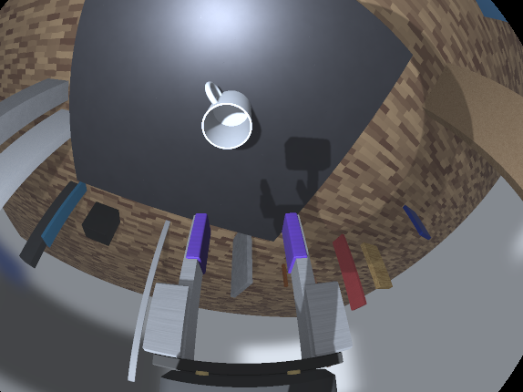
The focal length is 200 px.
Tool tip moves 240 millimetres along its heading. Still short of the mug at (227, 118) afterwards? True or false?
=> true
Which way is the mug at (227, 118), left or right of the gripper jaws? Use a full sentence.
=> Relative to the end effector, the mug at (227, 118) falls on the left.
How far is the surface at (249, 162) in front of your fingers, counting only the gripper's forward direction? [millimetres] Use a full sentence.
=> The remaining forward travel before the fingers are even with the surface at (249, 162) is 321 millimetres.
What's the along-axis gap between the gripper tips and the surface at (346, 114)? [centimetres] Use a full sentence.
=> Along the tool axis, the surface at (346, 114) sits beyond the tool tip by 31.7 centimetres.
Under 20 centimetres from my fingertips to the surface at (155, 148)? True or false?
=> false
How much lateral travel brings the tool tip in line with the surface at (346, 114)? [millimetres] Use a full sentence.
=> To be in line with the surface at (346, 114), the fingertips should slide 227 millimetres to the right.
